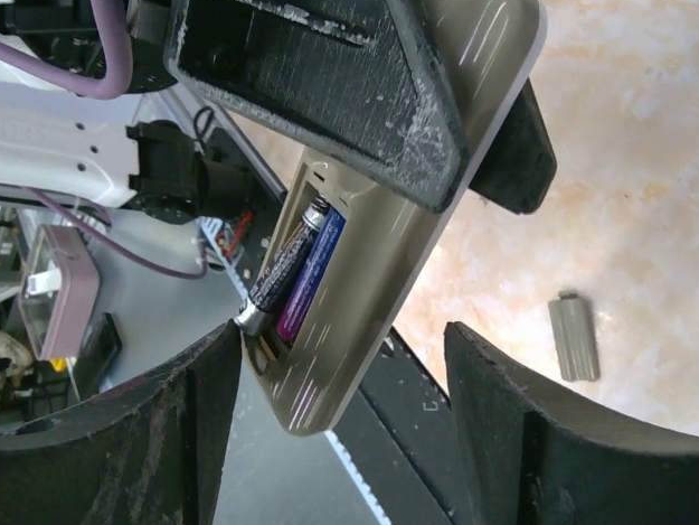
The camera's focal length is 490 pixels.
(1) Estimate how far from the lens point (330, 432) is. I need it in centimetres. Leave out the unit.
Solution: 46.2
(2) Estimate how far from the lens point (39, 219) is. I need it in centimetres. Leave out the unit.
Solution: 101.8
(3) Estimate how far from the lens point (115, 296) is. I need it in centimetres. Leave out the unit.
Solution: 77.5
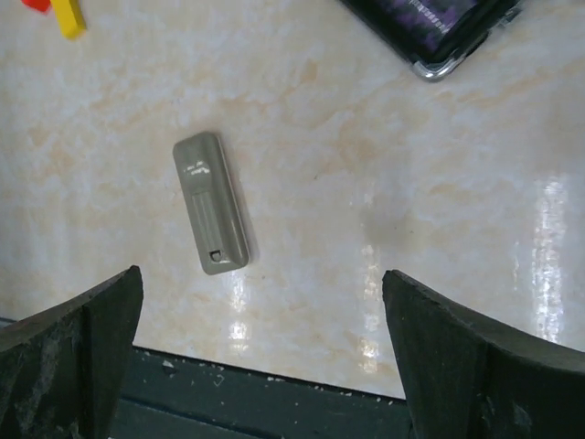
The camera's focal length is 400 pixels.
(4) Estimate how far from the lens point (271, 59) is. I need it in centimetres. Leave out the unit.
Solution: 35.4
(5) Estimate how far from the lens point (473, 341) is. I need it in centimetres. Leave out the unit.
Solution: 8.5
(6) Estimate how far from the lens point (58, 420) is. I need it in centimetres. Leave out the unit.
Solution: 8.6
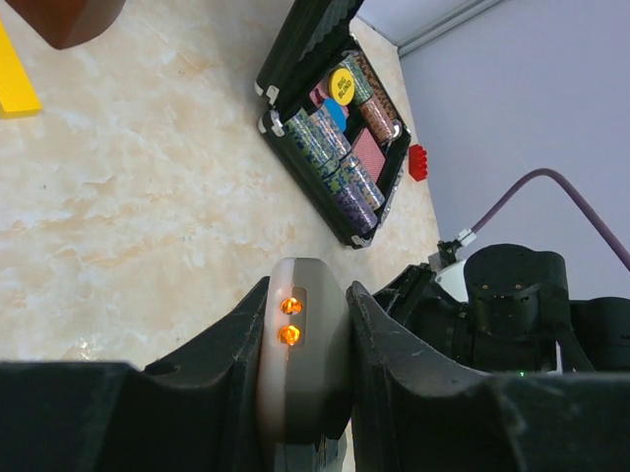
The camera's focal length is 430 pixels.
(7) Estimate how far from the lens point (585, 48) is. I need it in centimetres. Leave out the unit.
Solution: 73.9
(8) Estimate how far from the lens point (220, 176) is. I need it in centimetres. Leave out the unit.
Solution: 43.1
(9) Estimate how far from the lens point (89, 177) is. I need it in centimetres. Leave out the unit.
Solution: 32.6
